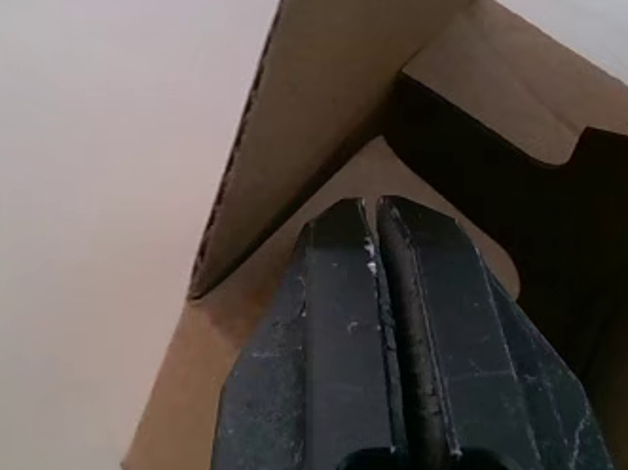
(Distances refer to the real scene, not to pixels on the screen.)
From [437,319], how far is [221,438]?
2.1 centimetres

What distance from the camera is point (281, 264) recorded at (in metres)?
0.098

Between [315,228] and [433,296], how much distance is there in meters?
0.018

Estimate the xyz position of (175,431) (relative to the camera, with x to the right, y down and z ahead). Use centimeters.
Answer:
(-2.1, 3.0, 11.8)

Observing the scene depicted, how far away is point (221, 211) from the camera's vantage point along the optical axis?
8.2cm

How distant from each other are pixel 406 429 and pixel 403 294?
0.014m

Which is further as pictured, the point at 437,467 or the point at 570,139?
the point at 570,139

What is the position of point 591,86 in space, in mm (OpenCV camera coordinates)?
(51, -27, 135)

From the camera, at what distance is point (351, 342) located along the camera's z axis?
0.217ft

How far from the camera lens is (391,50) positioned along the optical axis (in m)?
0.111

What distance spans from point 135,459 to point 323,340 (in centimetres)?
8.2

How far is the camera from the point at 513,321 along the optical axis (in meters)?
0.069

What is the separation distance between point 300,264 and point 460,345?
0.019 metres

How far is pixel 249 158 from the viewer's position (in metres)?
0.080

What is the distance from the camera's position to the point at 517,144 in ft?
0.400

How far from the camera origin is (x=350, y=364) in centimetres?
6.4

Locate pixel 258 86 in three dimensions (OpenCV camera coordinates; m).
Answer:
(-0.006, -0.015, 0.074)

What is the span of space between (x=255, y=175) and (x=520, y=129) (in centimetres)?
5.8

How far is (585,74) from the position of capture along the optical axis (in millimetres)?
137
